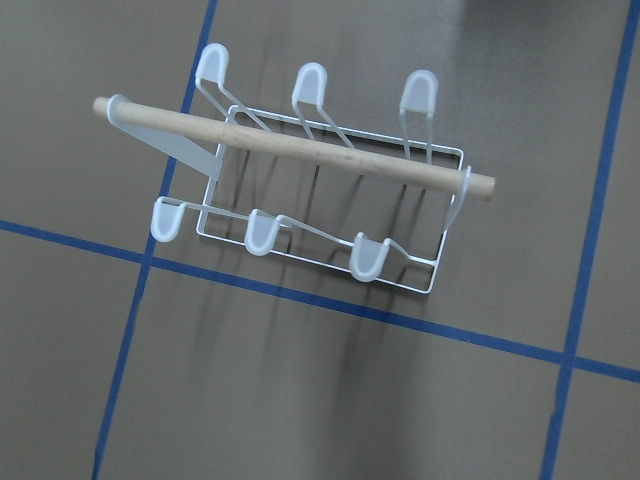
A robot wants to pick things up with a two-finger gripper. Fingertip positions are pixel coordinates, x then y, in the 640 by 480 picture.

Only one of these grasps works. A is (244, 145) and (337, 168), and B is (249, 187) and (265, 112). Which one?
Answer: B

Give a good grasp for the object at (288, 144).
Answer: [[282, 183], [291, 129]]

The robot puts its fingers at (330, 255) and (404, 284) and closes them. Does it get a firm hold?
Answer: Yes

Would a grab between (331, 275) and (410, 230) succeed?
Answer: Yes

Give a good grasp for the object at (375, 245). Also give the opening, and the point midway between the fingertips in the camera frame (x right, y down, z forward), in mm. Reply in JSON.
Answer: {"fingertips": [[339, 253], [403, 267]], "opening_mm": 42, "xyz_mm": [32, 14, 300]}

